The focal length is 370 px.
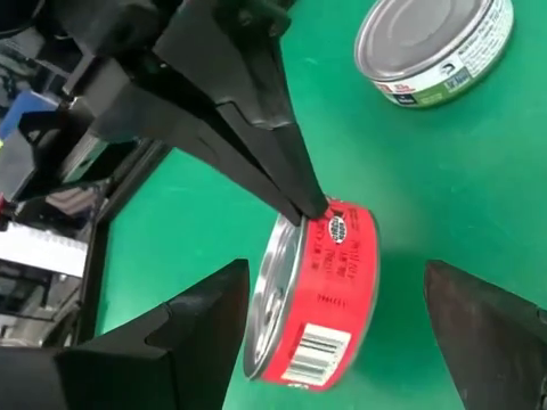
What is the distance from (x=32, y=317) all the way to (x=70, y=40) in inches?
165.52

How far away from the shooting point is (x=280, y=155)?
0.125 meters

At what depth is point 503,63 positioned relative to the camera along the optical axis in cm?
18.3

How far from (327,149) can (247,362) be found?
0.161m

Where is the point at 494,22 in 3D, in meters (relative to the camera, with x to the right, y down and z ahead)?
(0.109, -0.091, 0.172)

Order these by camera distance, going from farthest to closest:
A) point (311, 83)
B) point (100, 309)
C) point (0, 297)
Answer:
point (0, 297) > point (100, 309) > point (311, 83)

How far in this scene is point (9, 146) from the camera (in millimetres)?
145

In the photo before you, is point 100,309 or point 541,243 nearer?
point 541,243

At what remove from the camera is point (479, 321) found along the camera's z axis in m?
0.074

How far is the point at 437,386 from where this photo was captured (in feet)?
0.481

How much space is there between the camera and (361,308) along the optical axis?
0.123 m

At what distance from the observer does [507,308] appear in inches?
2.67

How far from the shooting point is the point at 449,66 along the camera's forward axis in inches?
7.10

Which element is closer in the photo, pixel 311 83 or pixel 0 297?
pixel 311 83

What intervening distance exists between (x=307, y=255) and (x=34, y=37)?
0.118m

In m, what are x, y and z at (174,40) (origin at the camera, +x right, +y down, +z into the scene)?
(-0.029, -0.049, 0.113)
